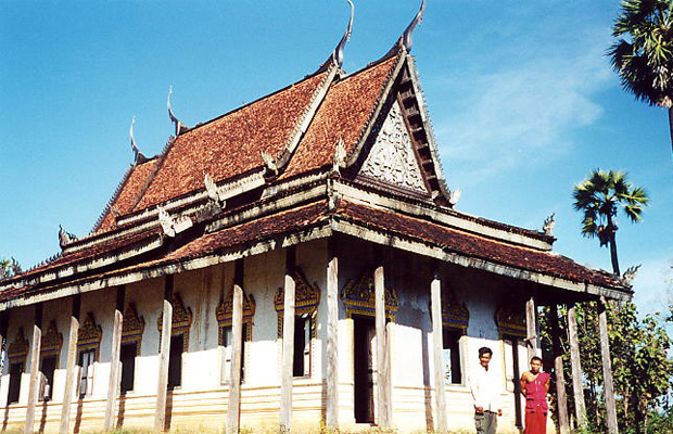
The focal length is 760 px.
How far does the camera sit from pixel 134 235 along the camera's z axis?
67.8 ft

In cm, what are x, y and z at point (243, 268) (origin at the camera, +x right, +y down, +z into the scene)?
(-184, 102, 1512)

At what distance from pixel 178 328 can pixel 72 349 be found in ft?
8.71

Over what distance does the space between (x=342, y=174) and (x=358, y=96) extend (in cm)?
313

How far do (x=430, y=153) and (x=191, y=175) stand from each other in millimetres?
6965

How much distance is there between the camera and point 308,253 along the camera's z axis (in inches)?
576

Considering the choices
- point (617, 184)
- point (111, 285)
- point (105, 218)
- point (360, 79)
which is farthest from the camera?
point (617, 184)

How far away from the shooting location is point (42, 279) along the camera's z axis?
1889cm

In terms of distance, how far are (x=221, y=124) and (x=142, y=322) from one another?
796 cm

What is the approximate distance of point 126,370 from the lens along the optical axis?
18.1 meters

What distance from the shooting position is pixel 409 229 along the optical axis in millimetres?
14156

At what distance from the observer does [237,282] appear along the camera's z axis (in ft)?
47.5

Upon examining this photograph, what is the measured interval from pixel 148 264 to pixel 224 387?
302 centimetres

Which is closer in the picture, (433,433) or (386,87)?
(433,433)

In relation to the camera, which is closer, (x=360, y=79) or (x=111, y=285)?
(x=111, y=285)

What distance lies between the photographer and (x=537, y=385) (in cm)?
1084

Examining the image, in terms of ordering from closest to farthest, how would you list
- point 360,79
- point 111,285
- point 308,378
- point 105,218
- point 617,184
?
point 308,378 → point 111,285 → point 360,79 → point 105,218 → point 617,184

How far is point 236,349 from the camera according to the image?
1413 cm

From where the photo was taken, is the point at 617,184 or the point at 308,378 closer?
the point at 308,378

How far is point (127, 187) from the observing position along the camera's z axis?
2556cm

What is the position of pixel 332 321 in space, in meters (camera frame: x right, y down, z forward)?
(-0.06, 1.72, 12.50)

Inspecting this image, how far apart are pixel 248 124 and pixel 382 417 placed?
37.9 ft

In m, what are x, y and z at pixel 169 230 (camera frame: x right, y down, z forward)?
(-3.48, 0.28, 15.95)
